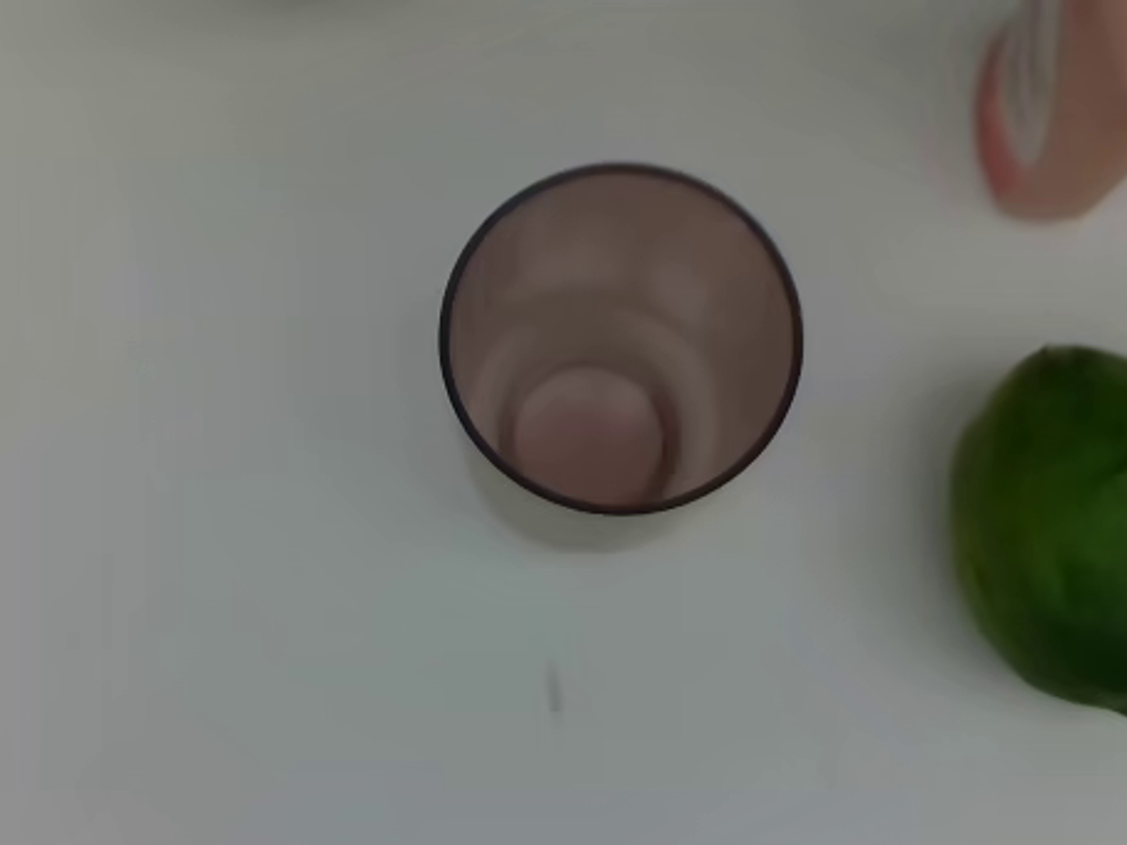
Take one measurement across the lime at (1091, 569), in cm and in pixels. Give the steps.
True size ≈ 7.7 cm
Edge pixels: (1091, 349), (1091, 705)
Size in pixels = 705 - 349 = 356 px
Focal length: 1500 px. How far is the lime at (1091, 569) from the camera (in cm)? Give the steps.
Distance from the camera = focal length × true size / size in pixels = 1500 × 7.7 / 356 = 32.4 cm
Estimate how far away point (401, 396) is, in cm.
38.6
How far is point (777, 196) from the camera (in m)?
0.387
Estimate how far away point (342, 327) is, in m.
0.390
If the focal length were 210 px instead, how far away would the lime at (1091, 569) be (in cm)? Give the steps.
Distance from the camera = focal length × true size / size in pixels = 210 × 7.7 / 356 = 4.5 cm
